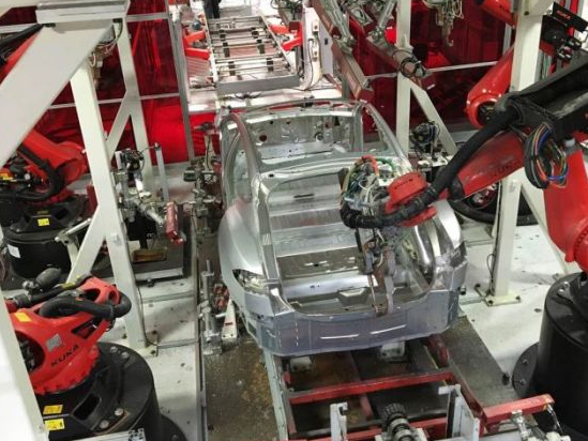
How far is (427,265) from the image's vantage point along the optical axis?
4.39 meters

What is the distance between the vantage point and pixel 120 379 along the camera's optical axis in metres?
4.09

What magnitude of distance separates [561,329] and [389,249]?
1.45m

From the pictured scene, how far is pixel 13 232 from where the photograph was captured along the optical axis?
626 centimetres

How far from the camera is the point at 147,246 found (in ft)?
21.9

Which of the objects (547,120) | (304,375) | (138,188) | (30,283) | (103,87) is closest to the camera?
(547,120)

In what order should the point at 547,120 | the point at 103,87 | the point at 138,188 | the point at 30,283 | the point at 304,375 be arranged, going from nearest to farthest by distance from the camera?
the point at 547,120 < the point at 30,283 < the point at 304,375 < the point at 138,188 < the point at 103,87

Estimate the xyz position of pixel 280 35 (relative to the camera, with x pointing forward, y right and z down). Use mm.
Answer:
(10281, -229, -3033)

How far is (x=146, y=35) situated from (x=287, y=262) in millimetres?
4941

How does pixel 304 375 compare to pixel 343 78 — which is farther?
pixel 343 78

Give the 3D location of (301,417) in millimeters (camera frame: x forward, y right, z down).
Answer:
(4340, 51, 1341)

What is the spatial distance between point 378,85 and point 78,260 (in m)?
5.61

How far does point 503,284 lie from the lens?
5737 millimetres

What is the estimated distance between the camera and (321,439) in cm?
367

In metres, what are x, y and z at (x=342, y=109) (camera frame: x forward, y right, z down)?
(5.85, 0.45, -1.03)

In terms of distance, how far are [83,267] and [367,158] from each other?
8.79 ft

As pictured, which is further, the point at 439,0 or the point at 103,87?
the point at 103,87

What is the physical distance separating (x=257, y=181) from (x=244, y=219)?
31 centimetres

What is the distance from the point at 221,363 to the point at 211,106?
5400mm

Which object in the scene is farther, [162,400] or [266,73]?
[266,73]

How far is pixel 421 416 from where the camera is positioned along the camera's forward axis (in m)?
4.06

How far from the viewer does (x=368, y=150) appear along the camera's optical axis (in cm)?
543

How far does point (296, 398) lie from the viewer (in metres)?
4.06
